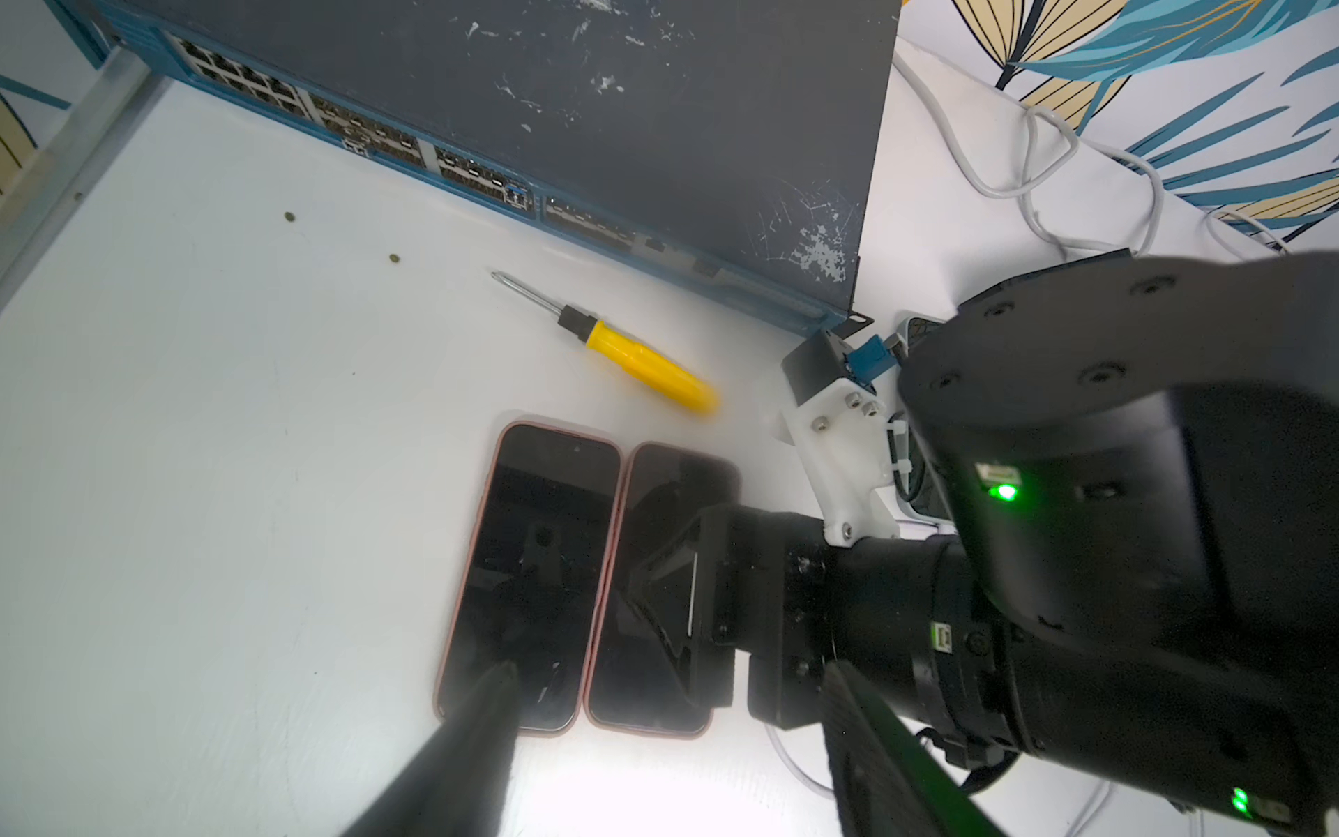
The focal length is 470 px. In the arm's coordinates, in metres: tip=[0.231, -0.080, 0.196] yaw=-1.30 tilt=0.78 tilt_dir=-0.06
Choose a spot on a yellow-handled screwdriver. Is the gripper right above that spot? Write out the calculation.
Yellow-handled screwdriver: at (644, 363)
Where the gripper would land: (569, 595)
Gap right in the picture: about 0.039 m
Gap up in the picture: about 0.128 m
Picture right, in the arm's axes = (cos(yaw), sin(yaw)) = (cos(-1.30), sin(-1.30)) = (0.267, -0.964)
Picture up, in the arm's axes = (-sin(yaw), cos(yaw)) = (0.964, 0.267)
Move = gap right * picture right + gap up * picture up = 0.039 * (0.267, -0.964) + 0.128 * (0.964, 0.267) = (0.134, -0.003) m
Target = tip + move = (0.231, -0.080) + (0.134, -0.003) = (0.365, -0.083) m
Length of the move = sqrt(0.134^2 + (-0.003)^2) = 0.134 m
Lined up (within 0.02 m)? 0.134 >= 0.02, so no
